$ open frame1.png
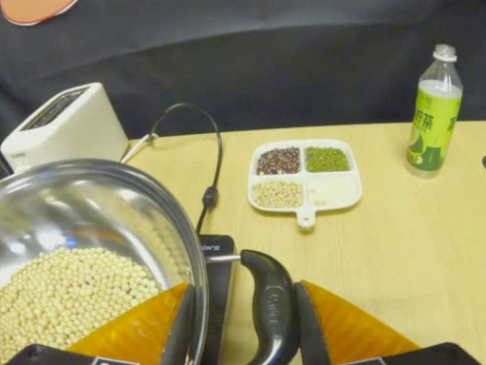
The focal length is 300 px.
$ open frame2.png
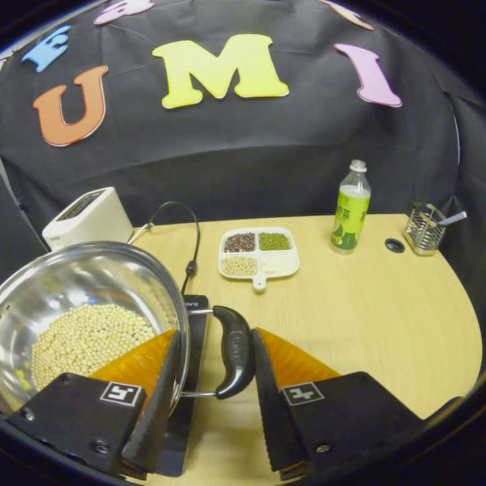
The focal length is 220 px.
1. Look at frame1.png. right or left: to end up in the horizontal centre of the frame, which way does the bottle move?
left
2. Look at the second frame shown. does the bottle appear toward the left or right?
right
